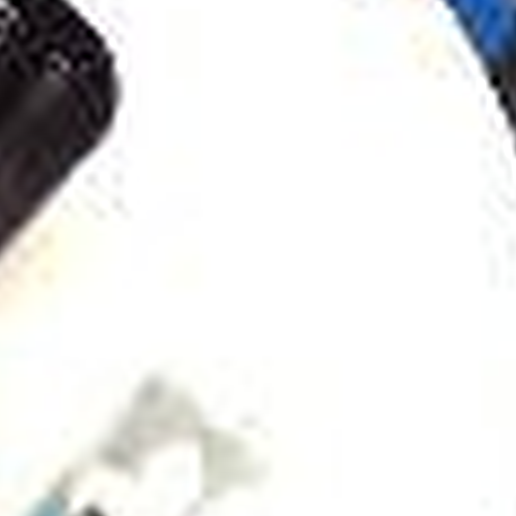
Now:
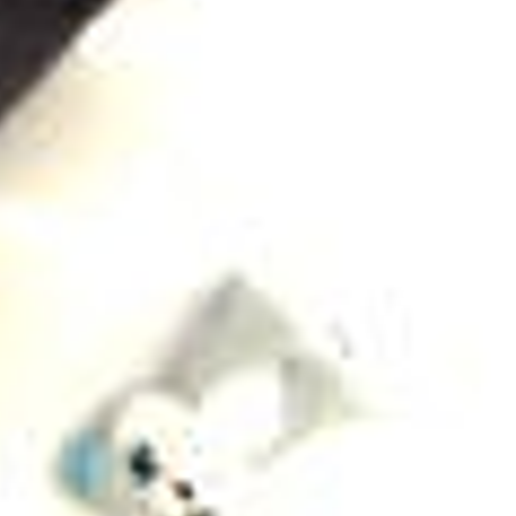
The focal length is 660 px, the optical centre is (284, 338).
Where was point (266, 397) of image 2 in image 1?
[190, 464]
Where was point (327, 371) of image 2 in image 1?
[235, 441]
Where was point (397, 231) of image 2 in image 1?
[290, 332]
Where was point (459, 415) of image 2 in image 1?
[355, 479]
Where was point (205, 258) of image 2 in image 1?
[135, 361]
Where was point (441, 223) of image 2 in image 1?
[327, 323]
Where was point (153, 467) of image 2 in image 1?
out of view
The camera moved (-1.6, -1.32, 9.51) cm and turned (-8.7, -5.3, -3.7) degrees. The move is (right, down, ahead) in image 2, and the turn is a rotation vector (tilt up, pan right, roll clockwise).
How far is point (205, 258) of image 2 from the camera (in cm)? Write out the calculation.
Match in image 1: (135, 361)
Lens distortion: small
With the camera's turn undone = (135, 361) rotated by (8.7, 5.3, 3.7) degrees = (199, 253)
Shift in x = 199 - 205 = -6 px, too small to triangulate
Estimated depth: about 34.6 cm
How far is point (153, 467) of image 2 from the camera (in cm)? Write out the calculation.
Match in image 1: out of view, so can't triangulate
Estimated depth: about 29.8 cm
